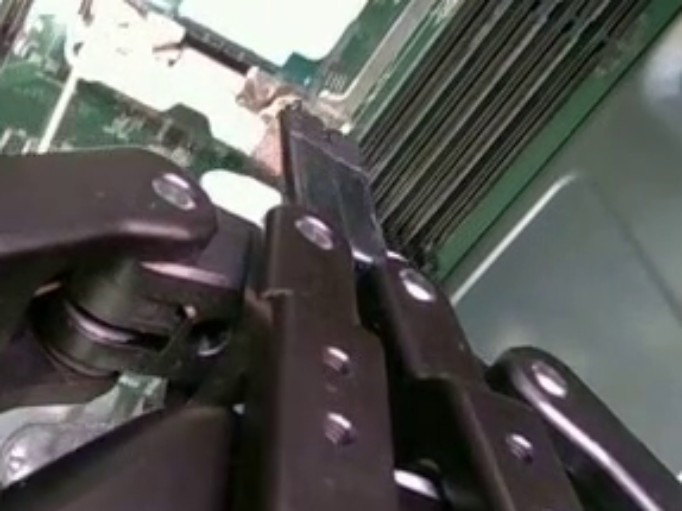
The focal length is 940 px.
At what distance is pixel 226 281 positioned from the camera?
11.4cm

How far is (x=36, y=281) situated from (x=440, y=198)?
0.171 metres

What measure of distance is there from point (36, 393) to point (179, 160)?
0.145 meters

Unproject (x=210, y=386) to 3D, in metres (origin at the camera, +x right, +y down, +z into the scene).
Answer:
(-0.015, 0.015, 0.105)

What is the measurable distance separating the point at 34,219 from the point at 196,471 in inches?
1.28

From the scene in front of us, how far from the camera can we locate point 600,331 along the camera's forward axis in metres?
0.216

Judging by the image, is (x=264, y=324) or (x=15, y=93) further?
(x=15, y=93)

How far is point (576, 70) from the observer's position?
0.238m

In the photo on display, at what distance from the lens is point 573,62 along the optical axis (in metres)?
0.236

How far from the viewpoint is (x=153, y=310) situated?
0.110 m

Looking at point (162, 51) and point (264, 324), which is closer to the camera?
point (264, 324)

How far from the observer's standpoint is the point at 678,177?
21.7 centimetres

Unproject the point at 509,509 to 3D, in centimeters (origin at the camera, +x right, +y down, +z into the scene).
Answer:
(1.5, 2.3, 8.8)

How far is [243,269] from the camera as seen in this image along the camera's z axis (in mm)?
118

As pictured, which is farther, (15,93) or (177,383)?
(15,93)

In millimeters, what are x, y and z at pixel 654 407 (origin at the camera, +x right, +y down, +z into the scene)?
(61, 30, 194)

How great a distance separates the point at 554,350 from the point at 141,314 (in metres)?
0.139

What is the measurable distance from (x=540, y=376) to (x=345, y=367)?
0.127 ft

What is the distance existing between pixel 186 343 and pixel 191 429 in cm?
3.1

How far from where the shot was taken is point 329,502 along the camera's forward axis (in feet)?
0.246

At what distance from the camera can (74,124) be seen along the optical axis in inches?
9.20
